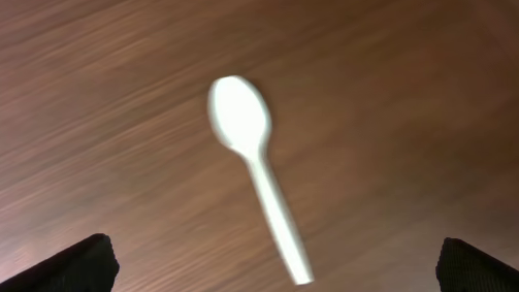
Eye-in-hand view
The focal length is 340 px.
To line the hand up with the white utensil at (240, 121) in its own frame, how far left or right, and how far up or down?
left: 28mm / down: 32mm
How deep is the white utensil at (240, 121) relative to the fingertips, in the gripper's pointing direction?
about 170mm
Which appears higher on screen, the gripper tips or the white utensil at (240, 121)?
the white utensil at (240, 121)
